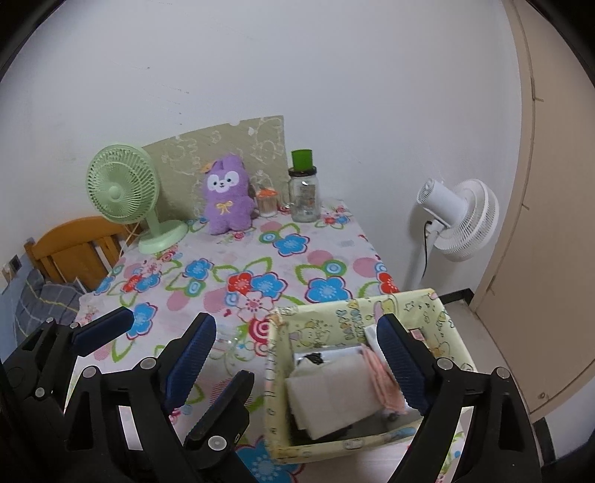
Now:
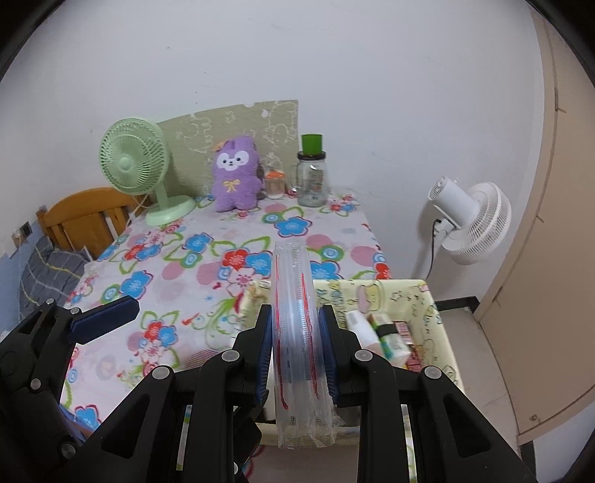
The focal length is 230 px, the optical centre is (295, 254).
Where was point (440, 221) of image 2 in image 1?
[430, 223]
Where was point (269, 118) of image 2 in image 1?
[256, 135]
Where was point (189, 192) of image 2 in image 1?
[180, 216]
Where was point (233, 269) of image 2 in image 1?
[240, 294]
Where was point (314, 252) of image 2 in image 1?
[317, 268]
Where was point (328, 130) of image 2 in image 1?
[314, 142]
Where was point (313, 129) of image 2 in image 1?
[299, 143]
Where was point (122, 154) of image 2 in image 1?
[111, 182]
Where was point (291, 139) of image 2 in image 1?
[279, 155]
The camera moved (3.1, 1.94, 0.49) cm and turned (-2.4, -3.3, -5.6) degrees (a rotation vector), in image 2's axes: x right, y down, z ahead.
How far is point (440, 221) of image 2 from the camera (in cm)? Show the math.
Same point in image 1: (430, 223)
Lens distortion: too large to triangulate
Depth by eye ~ 60.1 cm
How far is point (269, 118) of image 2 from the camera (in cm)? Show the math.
Same point in image 1: (256, 135)
Lens distortion: too large to triangulate
Depth by eye ~ 57.4 cm
